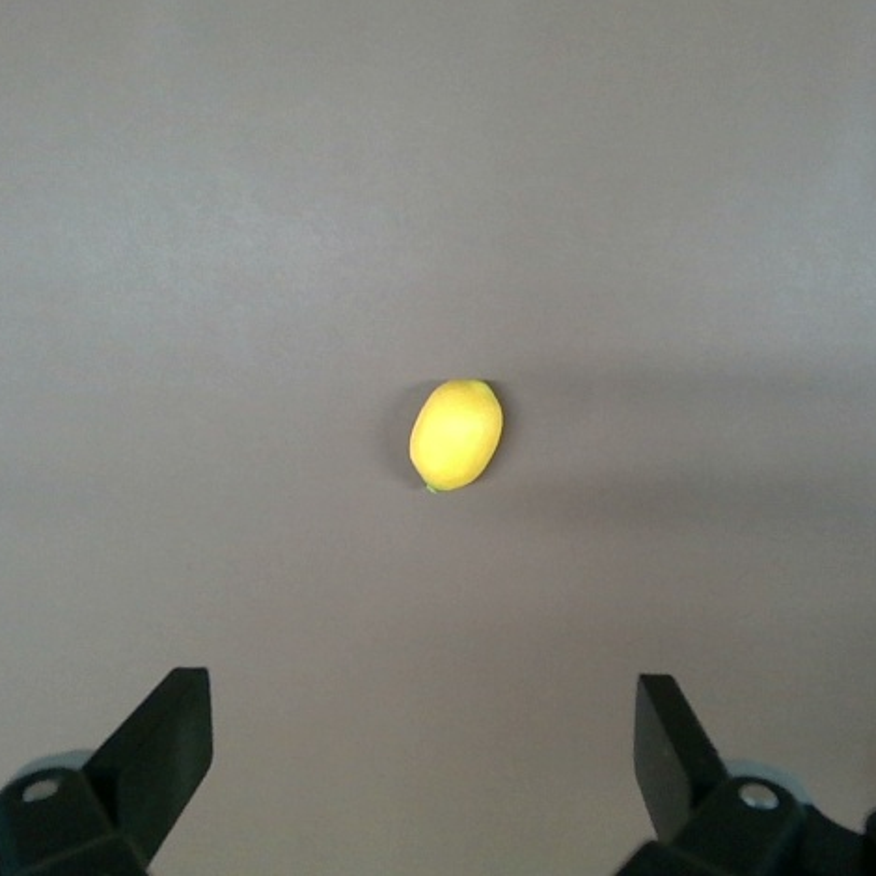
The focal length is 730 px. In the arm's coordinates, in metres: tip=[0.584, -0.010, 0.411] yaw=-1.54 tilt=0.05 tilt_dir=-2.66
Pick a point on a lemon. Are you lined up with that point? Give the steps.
Lemon: pixel (457, 427)
Spot straight below the gripper: (444, 456)
Error right in the picture ≈ 0.010 m
Error up in the picture ≈ 0.021 m
Picture right, in the arm's axes = (cos(yaw), sin(yaw)) = (cos(-1.54), sin(-1.54)) = (0.031, -1.000)
Picture up, in the arm's axes = (-sin(yaw), cos(yaw)) = (1.000, 0.031)
Move = error right × picture right + error up × picture up = 0.010 × (0.031, -1.000) + 0.021 × (1.000, 0.031) = (0.021, -0.009) m
New position = tip + move = (0.584, -0.010) + (0.021, -0.009) = (0.605, -0.019) m
Distance to move = √(0.021² + (-0.009)²) = 0.023 m
Lined up (within 0.02 m)? 0.023 ≥ 0.02, so no
